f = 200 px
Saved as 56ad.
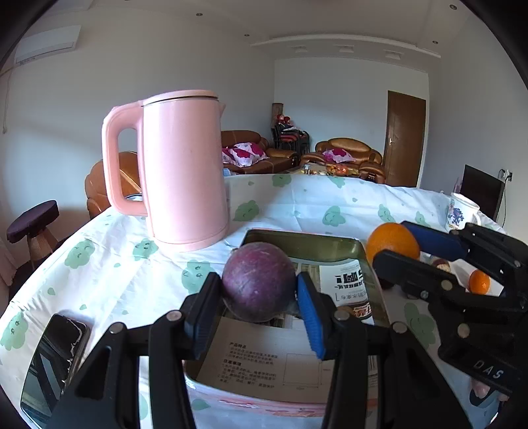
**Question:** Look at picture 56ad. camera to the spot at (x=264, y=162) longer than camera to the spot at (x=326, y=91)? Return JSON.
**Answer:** {"result": false}

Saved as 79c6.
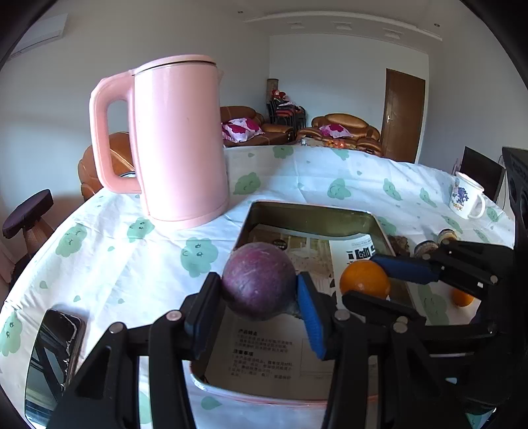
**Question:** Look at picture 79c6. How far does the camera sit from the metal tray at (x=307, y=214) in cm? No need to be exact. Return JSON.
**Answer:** {"result_cm": 24}

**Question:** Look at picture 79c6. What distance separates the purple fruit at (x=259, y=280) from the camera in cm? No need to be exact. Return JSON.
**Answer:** {"result_cm": 10}

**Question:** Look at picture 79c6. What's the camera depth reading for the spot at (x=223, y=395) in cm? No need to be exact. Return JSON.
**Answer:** {"result_cm": 8}

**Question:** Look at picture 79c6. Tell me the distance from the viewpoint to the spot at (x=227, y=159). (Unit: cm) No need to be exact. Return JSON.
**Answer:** {"result_cm": 39}

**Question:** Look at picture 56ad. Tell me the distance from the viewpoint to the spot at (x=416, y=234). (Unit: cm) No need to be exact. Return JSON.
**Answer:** {"result_cm": 11}

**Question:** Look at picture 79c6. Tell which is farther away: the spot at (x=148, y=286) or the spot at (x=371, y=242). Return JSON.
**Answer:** {"result": "spot at (x=371, y=242)"}

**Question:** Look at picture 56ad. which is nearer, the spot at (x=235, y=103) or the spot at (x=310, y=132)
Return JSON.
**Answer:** {"result": "spot at (x=235, y=103)"}

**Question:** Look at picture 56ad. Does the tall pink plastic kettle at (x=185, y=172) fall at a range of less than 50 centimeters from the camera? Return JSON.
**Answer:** {"result": true}

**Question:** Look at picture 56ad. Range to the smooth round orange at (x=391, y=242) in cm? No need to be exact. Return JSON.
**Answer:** {"result_cm": 10}

